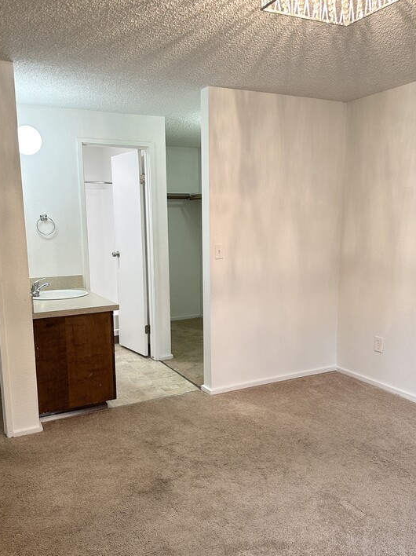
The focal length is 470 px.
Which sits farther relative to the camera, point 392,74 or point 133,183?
point 133,183

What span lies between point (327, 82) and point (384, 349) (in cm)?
206

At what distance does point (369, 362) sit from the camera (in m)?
3.96

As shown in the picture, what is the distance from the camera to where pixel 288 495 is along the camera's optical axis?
2336mm

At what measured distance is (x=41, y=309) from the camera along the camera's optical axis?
125 inches

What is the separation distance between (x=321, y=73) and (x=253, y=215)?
1080 mm

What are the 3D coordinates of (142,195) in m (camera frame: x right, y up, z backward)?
(-0.63, 0.79, -4.54)

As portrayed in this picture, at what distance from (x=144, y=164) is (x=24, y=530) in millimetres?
3289

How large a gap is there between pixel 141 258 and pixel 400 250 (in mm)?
2319

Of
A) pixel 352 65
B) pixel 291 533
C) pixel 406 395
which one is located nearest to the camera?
pixel 291 533

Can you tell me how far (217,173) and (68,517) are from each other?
243 cm

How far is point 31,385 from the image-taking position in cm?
302

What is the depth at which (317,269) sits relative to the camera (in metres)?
4.09

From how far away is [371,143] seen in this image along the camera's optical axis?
12.5ft

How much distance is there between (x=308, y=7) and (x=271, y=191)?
71.5 inches

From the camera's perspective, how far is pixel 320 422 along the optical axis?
3.18 meters

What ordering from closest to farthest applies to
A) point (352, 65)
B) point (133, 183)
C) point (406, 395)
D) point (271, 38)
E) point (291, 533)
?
1. point (291, 533)
2. point (271, 38)
3. point (352, 65)
4. point (406, 395)
5. point (133, 183)

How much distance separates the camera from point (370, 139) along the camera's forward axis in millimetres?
3826

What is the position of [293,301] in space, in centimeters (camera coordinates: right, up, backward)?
(71, -20, -399)

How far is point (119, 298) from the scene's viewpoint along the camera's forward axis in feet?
16.6

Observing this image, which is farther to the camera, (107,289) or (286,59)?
(107,289)

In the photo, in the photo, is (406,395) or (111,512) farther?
(406,395)

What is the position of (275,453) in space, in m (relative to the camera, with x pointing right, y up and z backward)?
(0.39, -1.03, -2.76)
